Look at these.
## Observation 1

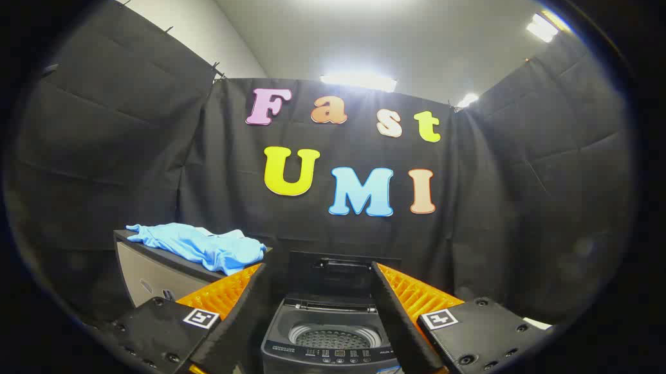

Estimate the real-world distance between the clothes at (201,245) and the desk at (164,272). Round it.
About 11cm, straight-line.
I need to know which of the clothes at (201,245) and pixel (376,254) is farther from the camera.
It's pixel (376,254).
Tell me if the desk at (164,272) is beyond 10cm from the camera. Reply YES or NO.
YES
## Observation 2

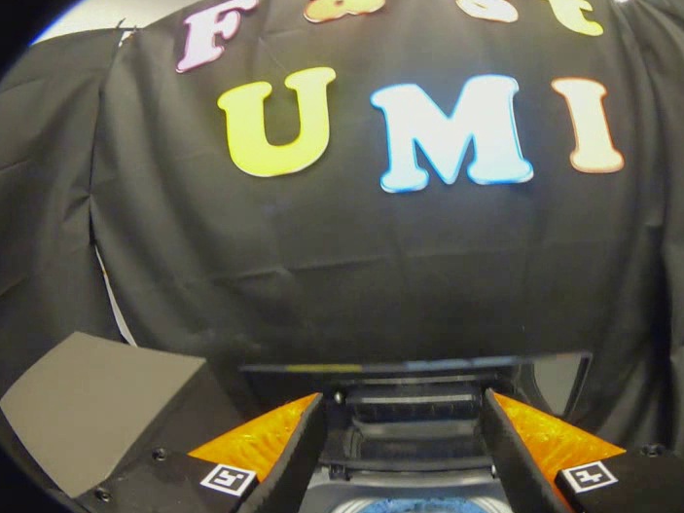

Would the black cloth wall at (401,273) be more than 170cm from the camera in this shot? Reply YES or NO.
NO
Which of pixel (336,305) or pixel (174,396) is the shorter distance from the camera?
The nearer one is pixel (174,396).
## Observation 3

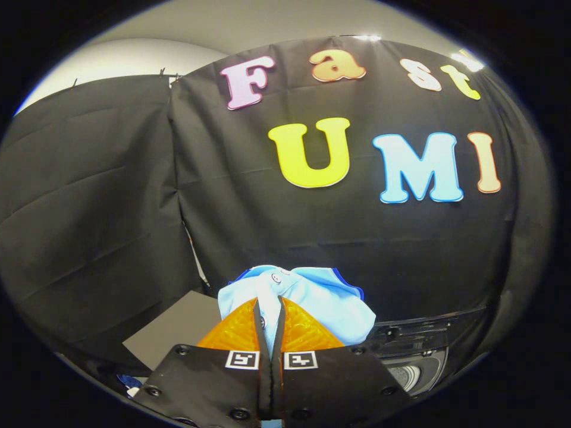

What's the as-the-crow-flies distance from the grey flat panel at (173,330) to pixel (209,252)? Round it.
That's roughly 58cm.
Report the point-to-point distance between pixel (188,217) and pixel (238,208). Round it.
Estimated: 26cm.
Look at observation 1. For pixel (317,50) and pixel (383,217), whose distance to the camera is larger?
Pixel (317,50) is more distant.
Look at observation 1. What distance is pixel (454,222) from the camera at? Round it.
Close to 105cm.
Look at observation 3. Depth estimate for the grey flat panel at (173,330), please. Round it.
I'd say 29cm.
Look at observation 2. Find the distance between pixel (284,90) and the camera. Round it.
Roughly 68cm.
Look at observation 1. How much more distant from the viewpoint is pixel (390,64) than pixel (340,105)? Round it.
My estimate is 46cm.
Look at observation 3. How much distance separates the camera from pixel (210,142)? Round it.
72cm.
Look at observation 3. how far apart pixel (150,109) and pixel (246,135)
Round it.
53cm
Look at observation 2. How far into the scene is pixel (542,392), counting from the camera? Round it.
23cm or so.
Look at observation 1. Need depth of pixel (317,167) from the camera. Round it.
The camera is 116cm from pixel (317,167).
